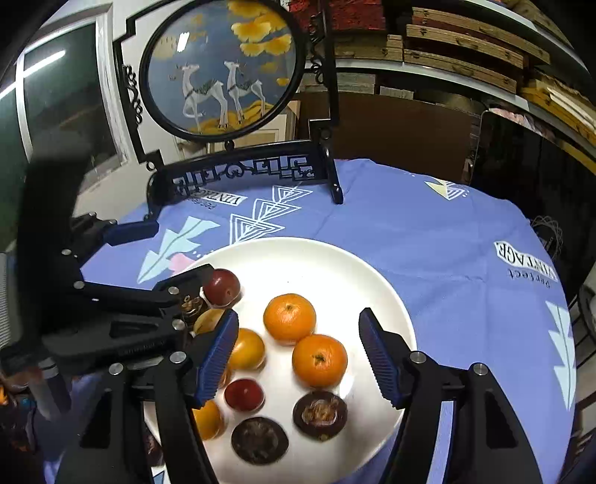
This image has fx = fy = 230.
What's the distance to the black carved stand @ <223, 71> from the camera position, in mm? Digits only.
280
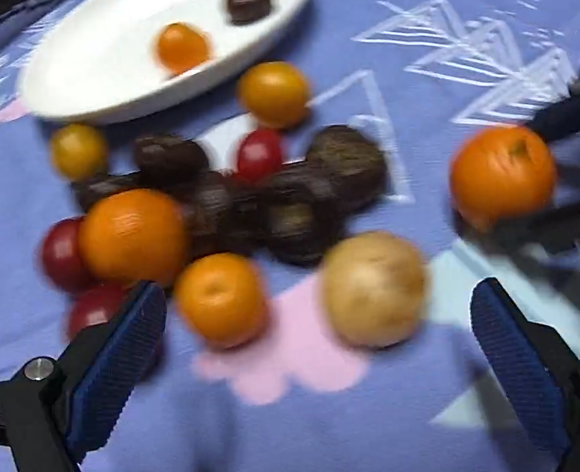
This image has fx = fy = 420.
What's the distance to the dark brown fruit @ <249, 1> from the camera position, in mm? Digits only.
268
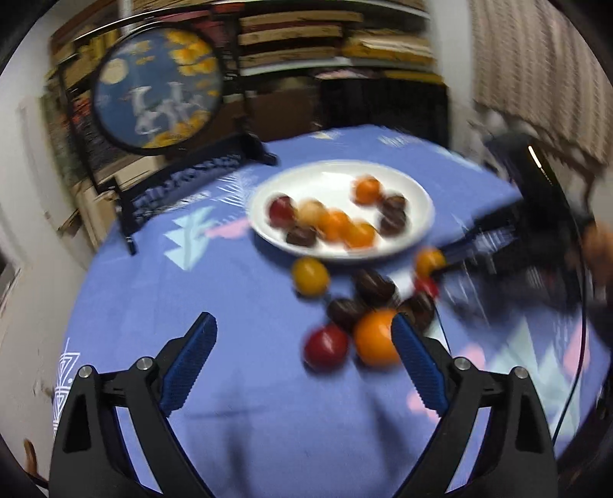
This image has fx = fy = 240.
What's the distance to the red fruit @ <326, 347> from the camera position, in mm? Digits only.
159
